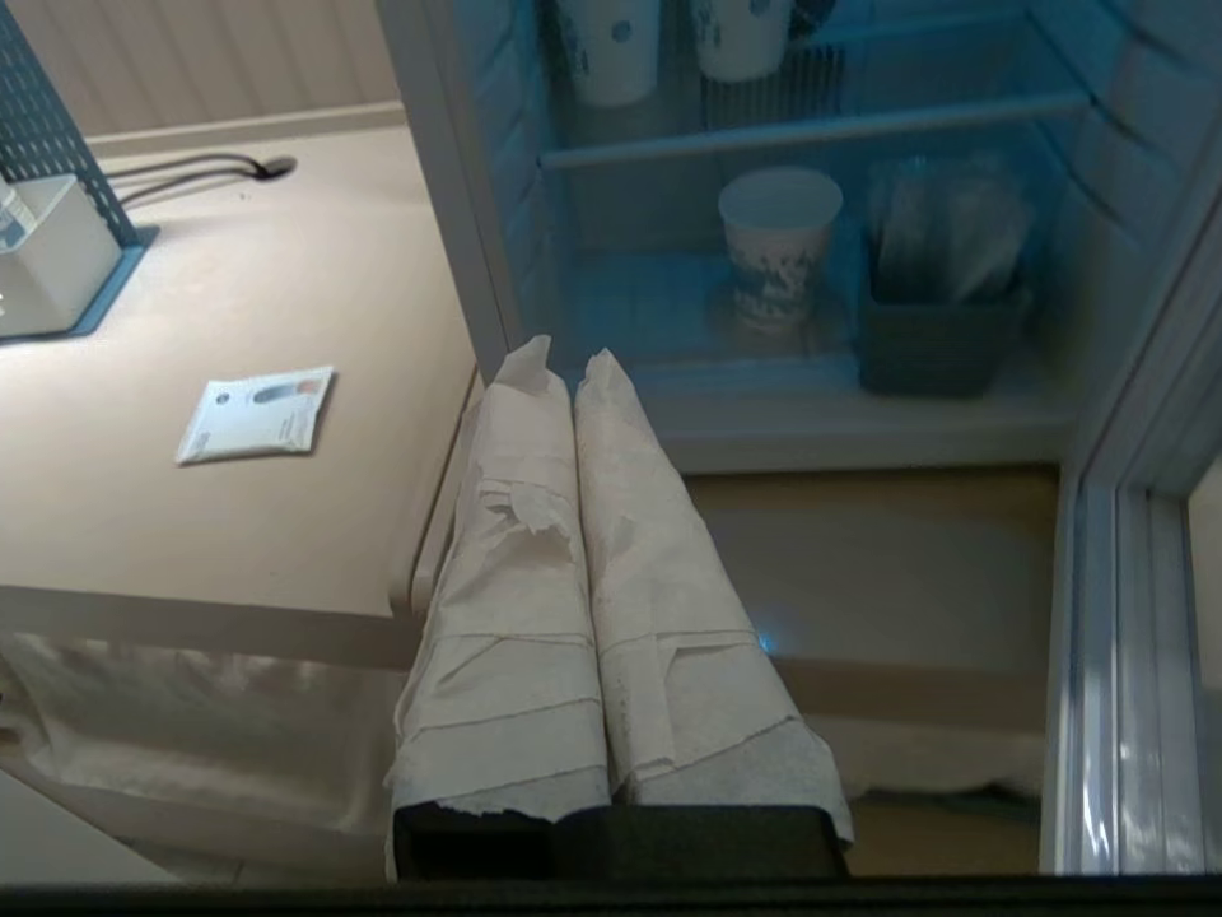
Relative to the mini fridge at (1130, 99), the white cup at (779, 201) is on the left in the image.
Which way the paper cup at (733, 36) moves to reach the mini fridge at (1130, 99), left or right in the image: right.
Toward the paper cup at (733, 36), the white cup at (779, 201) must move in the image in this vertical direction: up.
